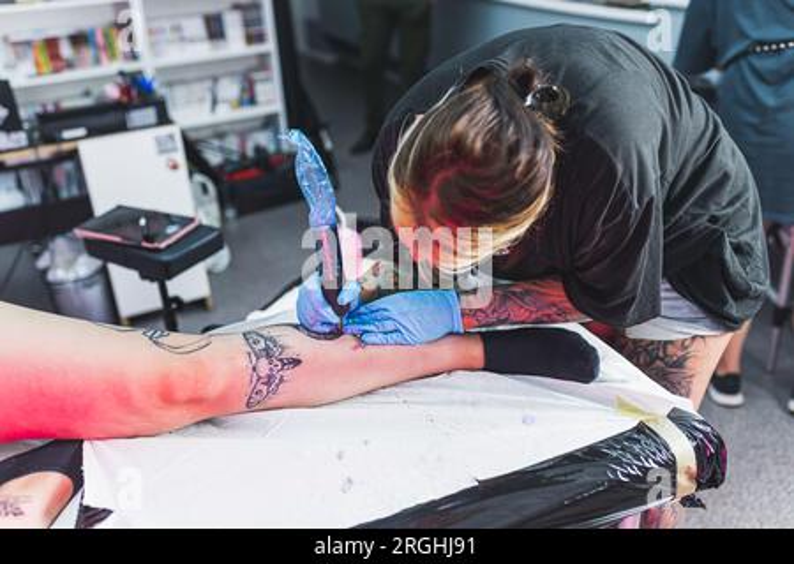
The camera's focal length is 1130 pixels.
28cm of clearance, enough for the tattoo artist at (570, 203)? no
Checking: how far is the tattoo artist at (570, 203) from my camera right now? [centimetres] approximately 148.1cm
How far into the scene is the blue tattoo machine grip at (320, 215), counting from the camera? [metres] approximately 1.589m
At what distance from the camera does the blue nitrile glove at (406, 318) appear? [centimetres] approximately 170.1cm
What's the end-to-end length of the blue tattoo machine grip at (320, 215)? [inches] approximately 10.3in
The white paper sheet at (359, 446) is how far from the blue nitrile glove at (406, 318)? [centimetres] approximately 21.6cm
